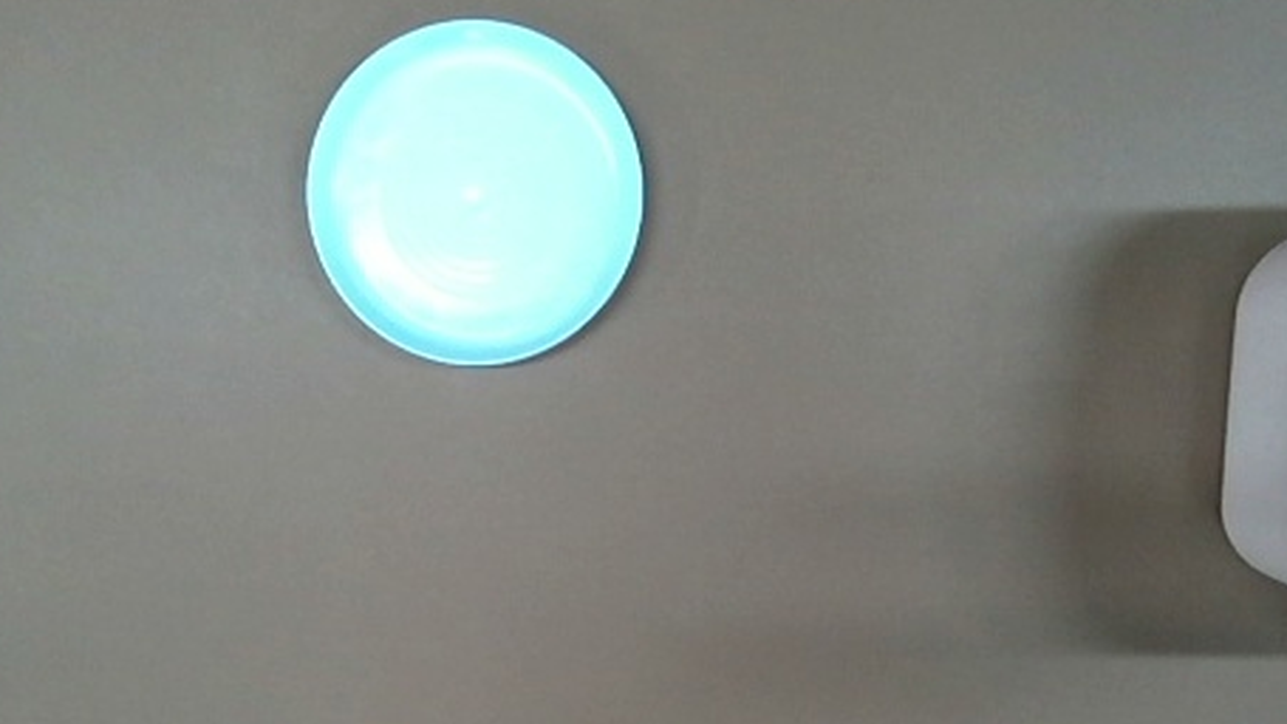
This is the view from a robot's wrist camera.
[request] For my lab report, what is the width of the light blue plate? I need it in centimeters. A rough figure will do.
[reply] 19 centimetres
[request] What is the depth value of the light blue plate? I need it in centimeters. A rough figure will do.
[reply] 61 centimetres
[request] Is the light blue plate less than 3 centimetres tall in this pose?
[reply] yes
